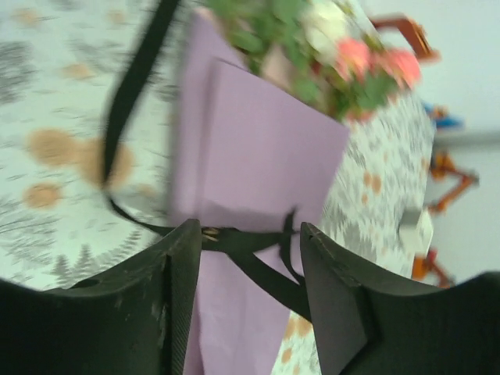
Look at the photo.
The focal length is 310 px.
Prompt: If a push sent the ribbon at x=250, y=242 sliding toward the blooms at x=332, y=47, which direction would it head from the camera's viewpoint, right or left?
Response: right

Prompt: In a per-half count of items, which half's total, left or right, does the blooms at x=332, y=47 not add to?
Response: left

